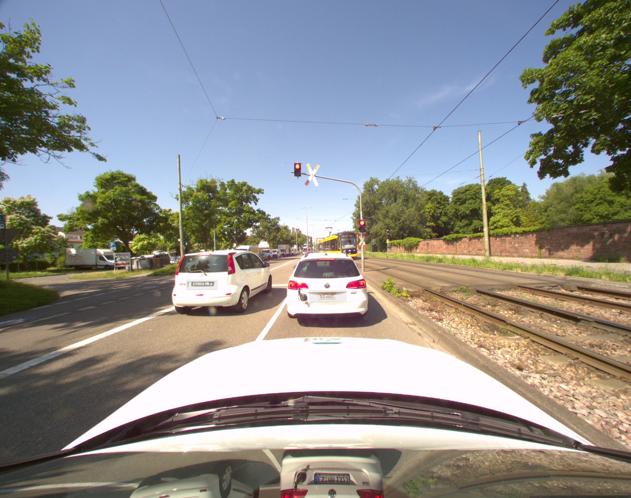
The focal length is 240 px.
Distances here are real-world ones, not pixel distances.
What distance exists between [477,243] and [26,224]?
4976 centimetres

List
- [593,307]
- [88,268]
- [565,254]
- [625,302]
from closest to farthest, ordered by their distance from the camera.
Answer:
[593,307]
[625,302]
[565,254]
[88,268]

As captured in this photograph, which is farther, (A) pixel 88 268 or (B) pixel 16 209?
(A) pixel 88 268

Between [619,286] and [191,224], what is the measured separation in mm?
26091

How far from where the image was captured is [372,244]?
2352 inches

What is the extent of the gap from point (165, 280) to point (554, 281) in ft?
62.5

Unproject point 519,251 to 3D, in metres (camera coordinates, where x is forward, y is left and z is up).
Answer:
(17.60, -14.84, -0.25)

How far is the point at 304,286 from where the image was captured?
463cm

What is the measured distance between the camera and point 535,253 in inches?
637

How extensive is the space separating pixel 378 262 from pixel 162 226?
2502 centimetres

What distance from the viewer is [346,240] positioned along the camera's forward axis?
30.1 m

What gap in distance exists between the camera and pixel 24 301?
8030 millimetres

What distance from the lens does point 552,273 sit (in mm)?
8988

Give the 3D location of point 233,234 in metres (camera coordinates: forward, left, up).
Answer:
(36.43, 13.30, 1.95)

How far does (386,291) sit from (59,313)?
9551mm

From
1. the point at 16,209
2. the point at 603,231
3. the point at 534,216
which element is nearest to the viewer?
the point at 603,231

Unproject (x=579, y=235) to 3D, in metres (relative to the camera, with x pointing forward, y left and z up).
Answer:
(13.37, -14.68, 0.66)

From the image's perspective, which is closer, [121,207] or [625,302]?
[625,302]

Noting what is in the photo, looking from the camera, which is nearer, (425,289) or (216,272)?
(216,272)

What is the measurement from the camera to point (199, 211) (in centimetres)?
2329

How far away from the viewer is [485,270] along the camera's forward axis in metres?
12.0

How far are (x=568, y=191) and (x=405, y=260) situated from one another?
216 ft

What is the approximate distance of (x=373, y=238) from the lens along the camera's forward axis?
212 ft
